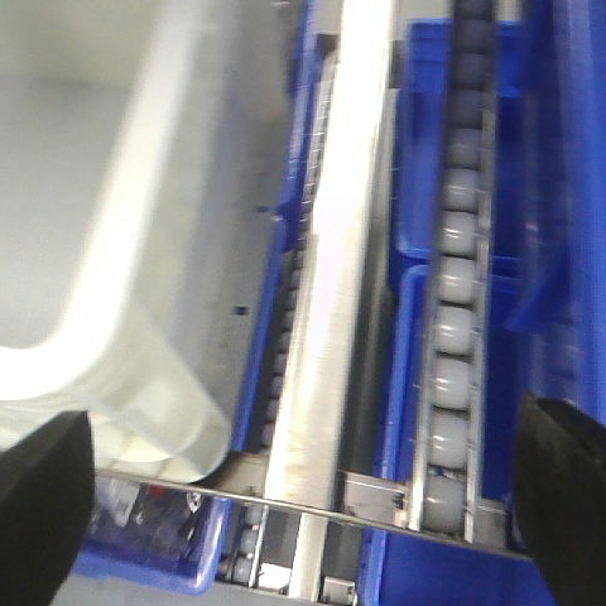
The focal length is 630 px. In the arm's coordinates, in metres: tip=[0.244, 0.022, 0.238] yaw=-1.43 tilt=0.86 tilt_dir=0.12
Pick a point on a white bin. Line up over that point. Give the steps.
White bin: at (87, 135)
Going straight down, the gripper lands at: (287, 555)
Error right in the image ≈ -0.148 m
Error up in the image ≈ 0.268 m
Image right, in the arm's axes = (cos(yaw), sin(yaw)) = (cos(-1.43), sin(-1.43)) = (0.140, -0.990)
Image up, in the arm's axes = (-sin(yaw), cos(yaw)) = (0.990, 0.140)
Move = error right * image right + error up * image up = -0.148 * (0.140, -0.990) + 0.268 * (0.990, 0.140) = (0.245, 0.184) m
Target = tip + move = (0.244, 0.022) + (0.245, 0.184) = (0.489, 0.206) m
Distance to move = sqrt(0.245^2 + 0.184^2) = 0.306 m
Lined up to begin with (within 0.02 m)? 0.306 >= 0.02, so no
